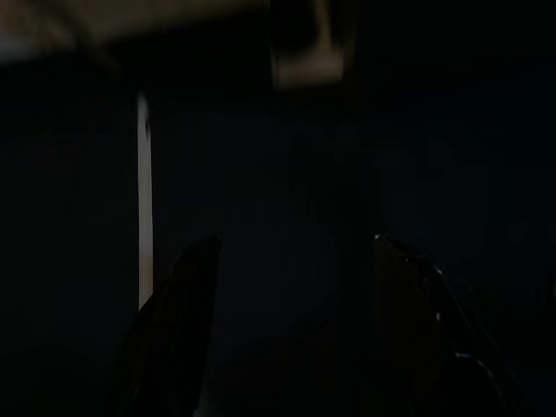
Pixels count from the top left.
**Question:** What's the depth to the point at (101, 144) in m? Tell me briefly.
**Answer:** 0.800 metres or so.

**Question:** Judge whether the point at (3, 126) lies more than 0.4 metres away from the camera. True or false?
**Answer:** True

**Question:** What's the distance between the point at (101, 144) and the point at (157, 213) in m? Tell me briefly.
**Answer:** Around 0.223 metres, point to point.

**Question:** Has the point at (95, 99) got more than 0.4 metres of space between it and the camera? True or false?
**Answer:** True

**Question:** What's the range from the camera to the point at (89, 156) in m? Tell me briefly.
**Answer:** 0.801 metres or so.

**Question:** Distance of the point at (41, 111) from the lens in m? Tell me briefly.
**Answer:** 0.844 metres or so.

**Question:** Please estimate how far the point at (95, 99) lies from the point at (41, 111). (Unit: m) Tell me briefly.
**Answer:** Just about 0.145 metres.

**Question:** How far is the point at (157, 213) from where the picture was taken in m? Tell me briefly.
**Answer:** 0.743 metres.

